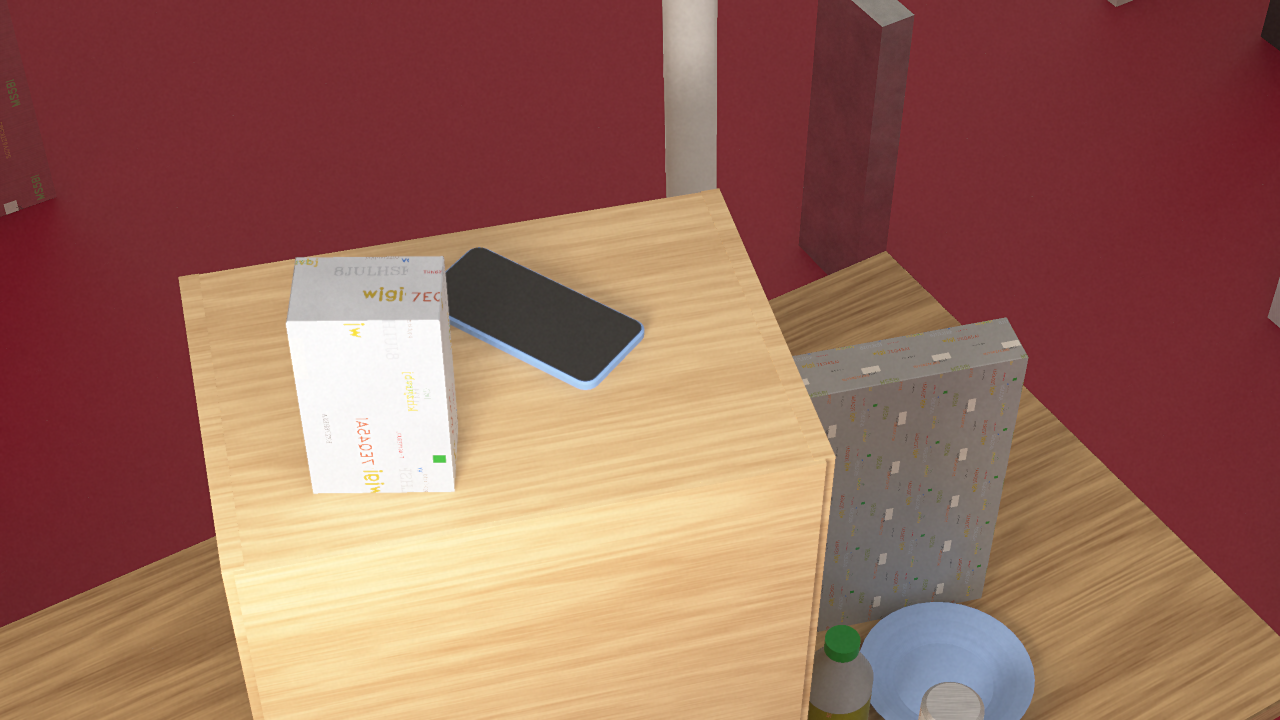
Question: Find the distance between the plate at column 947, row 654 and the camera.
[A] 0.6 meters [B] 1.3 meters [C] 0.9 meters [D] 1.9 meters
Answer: D

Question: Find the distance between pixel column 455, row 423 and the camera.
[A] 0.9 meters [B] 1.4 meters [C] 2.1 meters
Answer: B

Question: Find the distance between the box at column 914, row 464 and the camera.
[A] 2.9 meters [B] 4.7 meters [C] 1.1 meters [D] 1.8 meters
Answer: D

